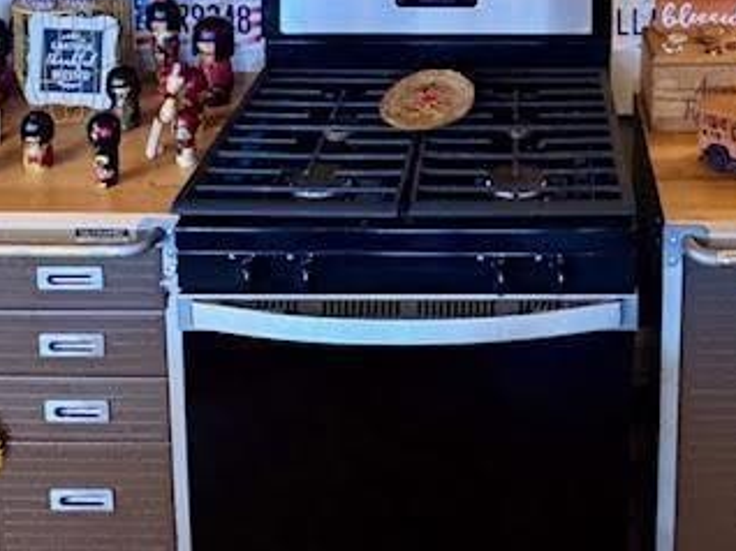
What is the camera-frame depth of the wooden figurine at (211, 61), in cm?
298.8
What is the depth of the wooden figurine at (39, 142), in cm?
268.4
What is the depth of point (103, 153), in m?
2.604
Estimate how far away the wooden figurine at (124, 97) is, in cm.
286.9
